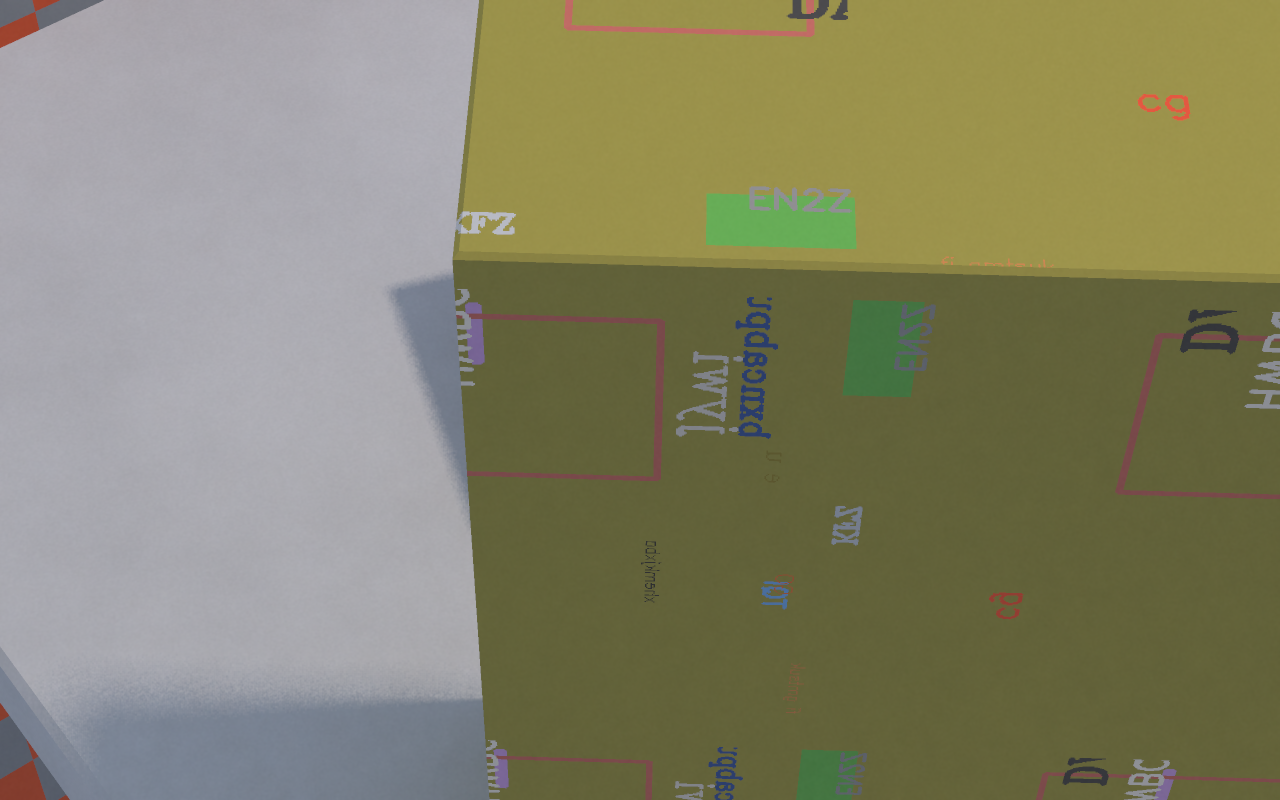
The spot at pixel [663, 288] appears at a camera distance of 0.320 m.
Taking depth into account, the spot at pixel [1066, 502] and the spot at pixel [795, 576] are 0.042 m apart.
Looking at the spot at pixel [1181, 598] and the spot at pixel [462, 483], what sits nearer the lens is the spot at pixel [1181, 598].
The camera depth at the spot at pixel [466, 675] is 0.509 m.
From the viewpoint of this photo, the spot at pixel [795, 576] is 0.367 m away.
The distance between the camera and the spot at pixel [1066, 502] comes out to 0.352 m.
